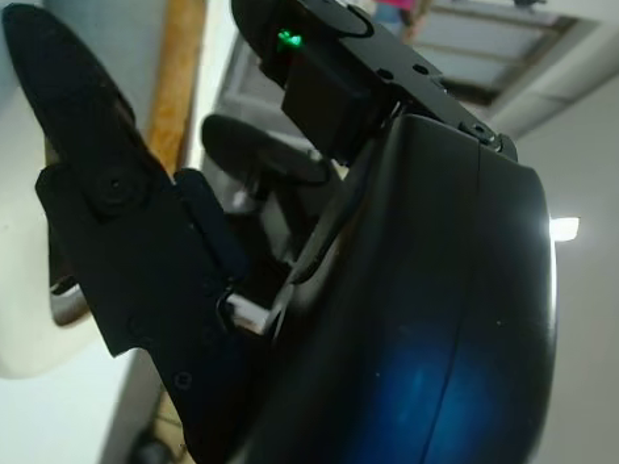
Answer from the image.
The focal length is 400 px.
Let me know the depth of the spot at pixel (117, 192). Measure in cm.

7.2 centimetres.

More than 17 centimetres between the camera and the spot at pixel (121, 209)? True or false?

False.

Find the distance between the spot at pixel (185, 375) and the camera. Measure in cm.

7.0 centimetres.

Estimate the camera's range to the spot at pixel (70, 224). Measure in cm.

7.2 centimetres.

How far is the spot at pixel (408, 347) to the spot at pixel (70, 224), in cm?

6.3 centimetres.

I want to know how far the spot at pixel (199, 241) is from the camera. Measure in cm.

7.4 centimetres.

